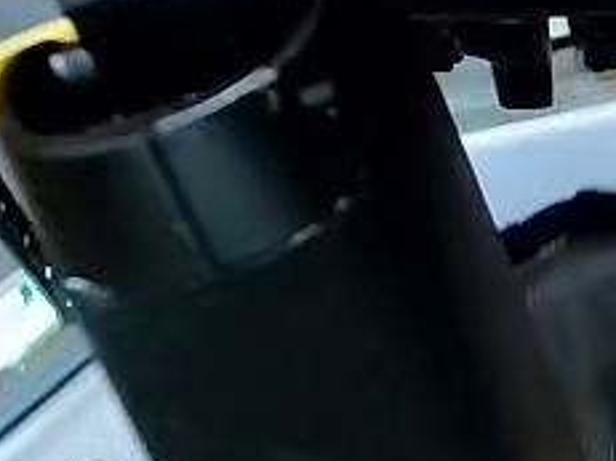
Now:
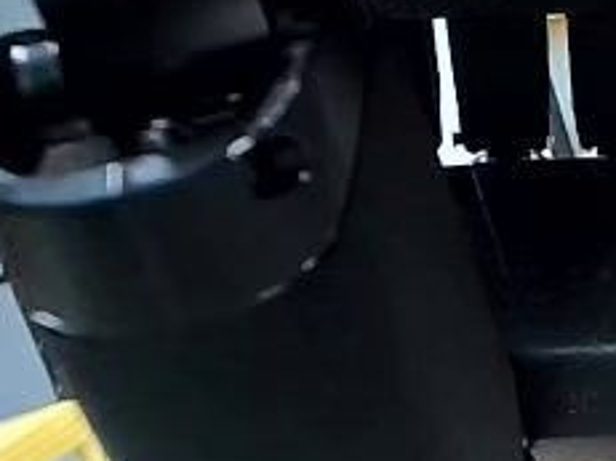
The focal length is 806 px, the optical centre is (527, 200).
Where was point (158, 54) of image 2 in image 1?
on the gripper
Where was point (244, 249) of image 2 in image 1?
on the gripper
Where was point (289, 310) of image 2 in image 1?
on the gripper
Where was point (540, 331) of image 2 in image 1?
moved
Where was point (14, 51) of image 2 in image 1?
on the gripper
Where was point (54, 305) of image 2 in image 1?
on the gripper
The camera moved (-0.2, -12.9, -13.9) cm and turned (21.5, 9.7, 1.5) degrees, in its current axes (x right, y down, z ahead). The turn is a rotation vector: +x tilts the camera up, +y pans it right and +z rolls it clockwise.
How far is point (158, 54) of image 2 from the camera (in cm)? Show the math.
Same point in image 1: it moves with the camera, so can't triangulate
Estimated depth ≈ 6.0 cm
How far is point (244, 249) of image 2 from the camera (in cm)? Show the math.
Same point in image 1: it moves with the camera, so can't triangulate
Estimated depth ≈ 5.9 cm
